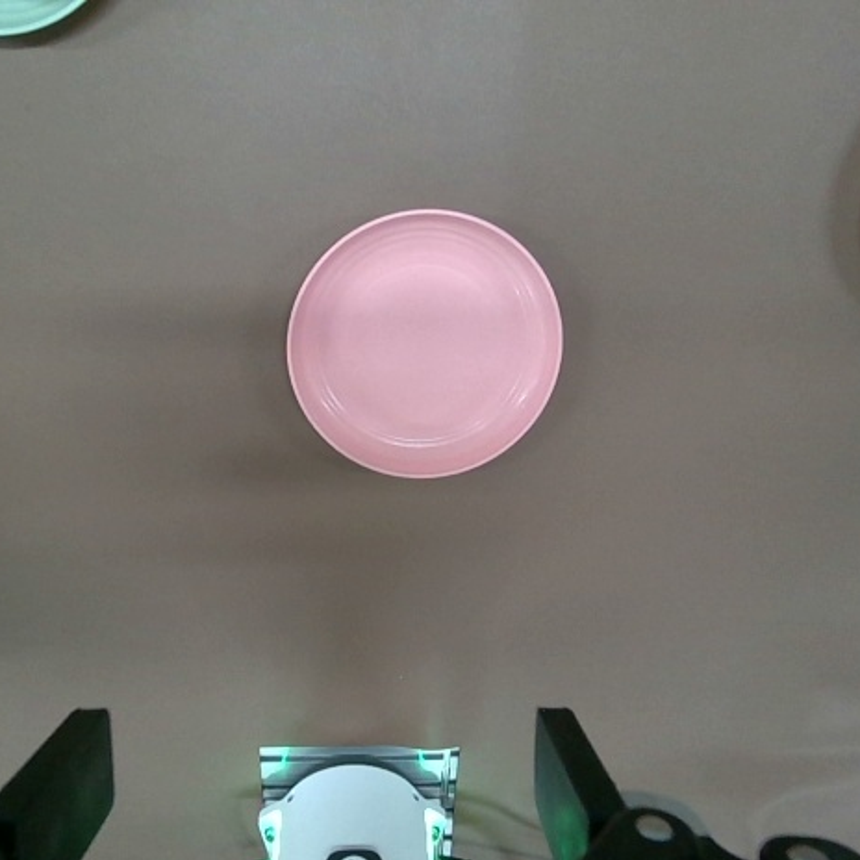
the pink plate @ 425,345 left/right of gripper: Right.
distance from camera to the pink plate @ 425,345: 54 centimetres.
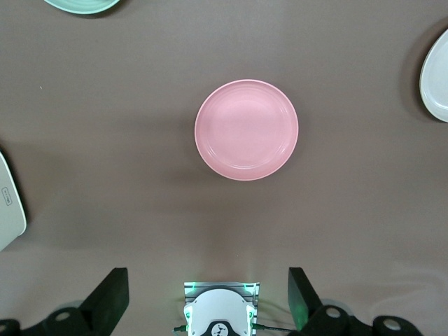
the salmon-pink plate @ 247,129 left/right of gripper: Right.
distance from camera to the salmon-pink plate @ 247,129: 54 centimetres.
